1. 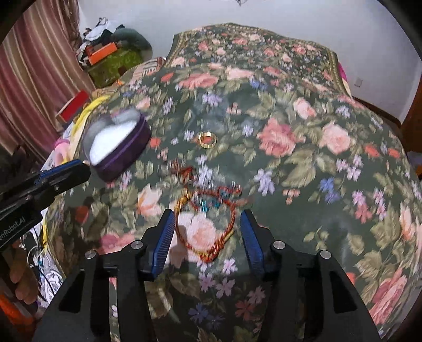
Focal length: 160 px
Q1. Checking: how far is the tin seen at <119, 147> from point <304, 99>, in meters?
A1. 0.249 meters

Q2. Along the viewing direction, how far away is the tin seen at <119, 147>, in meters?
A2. 0.170 meters

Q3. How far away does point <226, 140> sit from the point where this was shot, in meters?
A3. 0.188 meters

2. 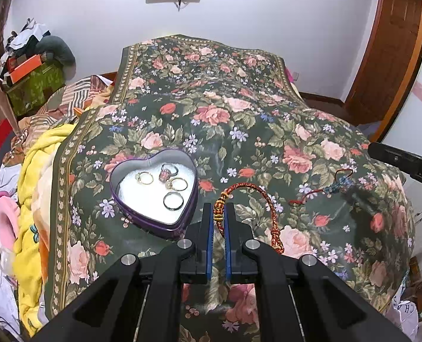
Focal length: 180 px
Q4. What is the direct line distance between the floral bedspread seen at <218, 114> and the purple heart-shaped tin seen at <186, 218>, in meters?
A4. 0.183 meters

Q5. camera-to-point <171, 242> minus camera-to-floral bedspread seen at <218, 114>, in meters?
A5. -0.114 meters

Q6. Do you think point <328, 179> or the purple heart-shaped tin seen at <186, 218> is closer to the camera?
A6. the purple heart-shaped tin seen at <186, 218>

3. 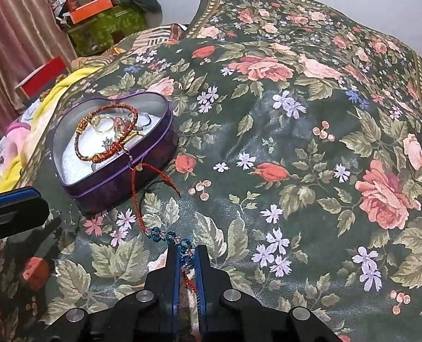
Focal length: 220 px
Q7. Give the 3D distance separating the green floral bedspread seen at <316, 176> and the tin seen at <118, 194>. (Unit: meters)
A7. 0.137 meters

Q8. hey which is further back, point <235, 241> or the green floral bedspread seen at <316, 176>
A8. the green floral bedspread seen at <316, 176>

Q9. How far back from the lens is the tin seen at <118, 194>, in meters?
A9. 0.138 meters

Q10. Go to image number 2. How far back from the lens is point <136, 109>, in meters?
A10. 0.302 meters

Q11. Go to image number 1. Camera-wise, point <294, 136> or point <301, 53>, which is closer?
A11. point <294, 136>

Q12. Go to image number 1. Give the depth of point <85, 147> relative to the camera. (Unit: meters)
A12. 0.181 meters

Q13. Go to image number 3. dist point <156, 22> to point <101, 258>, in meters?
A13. 1.836 meters

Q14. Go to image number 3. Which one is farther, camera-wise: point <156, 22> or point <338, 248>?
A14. point <156, 22>

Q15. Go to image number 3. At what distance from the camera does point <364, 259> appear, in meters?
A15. 0.103 meters

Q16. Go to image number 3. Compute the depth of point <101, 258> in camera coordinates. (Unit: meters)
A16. 0.116 meters

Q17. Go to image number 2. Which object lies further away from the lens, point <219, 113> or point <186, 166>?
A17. point <219, 113>

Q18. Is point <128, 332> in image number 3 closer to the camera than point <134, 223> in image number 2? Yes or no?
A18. yes

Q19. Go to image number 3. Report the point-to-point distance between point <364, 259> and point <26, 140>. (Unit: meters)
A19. 0.438 meters

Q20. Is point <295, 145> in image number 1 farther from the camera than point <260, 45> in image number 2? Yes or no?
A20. no

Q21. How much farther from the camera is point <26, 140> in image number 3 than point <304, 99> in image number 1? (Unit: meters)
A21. 0.091 meters

